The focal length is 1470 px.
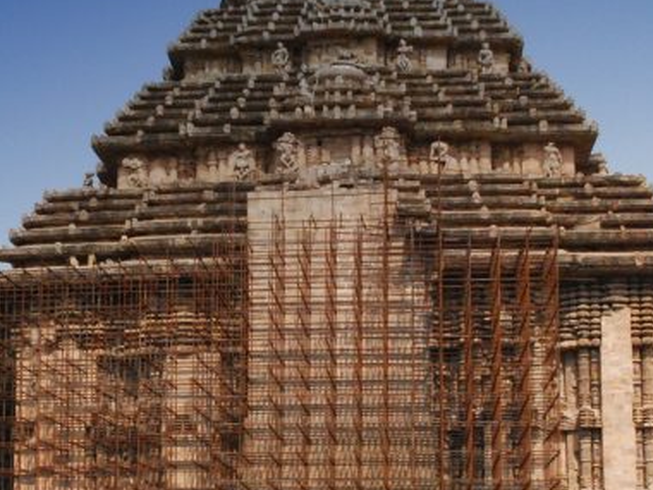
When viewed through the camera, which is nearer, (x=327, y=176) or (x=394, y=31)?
(x=327, y=176)

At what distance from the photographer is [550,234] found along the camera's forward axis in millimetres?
35214

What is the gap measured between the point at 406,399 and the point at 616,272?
6161mm

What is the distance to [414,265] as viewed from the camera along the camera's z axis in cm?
3444

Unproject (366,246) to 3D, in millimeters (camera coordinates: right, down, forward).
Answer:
(930, 46, 34360)

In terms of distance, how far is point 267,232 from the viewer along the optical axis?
3467 cm

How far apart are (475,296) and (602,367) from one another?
3.43m

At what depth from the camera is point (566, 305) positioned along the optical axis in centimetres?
3553

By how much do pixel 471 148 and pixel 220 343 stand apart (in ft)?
33.5

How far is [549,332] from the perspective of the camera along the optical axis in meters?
34.3

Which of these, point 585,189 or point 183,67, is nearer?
point 585,189

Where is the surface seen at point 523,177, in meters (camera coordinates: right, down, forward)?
(5.00, -1.69, 38.03)

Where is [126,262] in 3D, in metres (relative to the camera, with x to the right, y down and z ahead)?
(-4.92, 0.42, 35.95)

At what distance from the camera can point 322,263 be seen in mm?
34649

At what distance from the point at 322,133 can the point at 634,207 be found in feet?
26.9

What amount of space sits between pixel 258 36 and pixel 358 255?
14.3m

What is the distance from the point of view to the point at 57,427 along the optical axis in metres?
34.4

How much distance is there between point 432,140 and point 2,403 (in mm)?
13668

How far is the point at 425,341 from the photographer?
3361 cm

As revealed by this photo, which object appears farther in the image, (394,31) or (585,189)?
(394,31)

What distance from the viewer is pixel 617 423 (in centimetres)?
3445
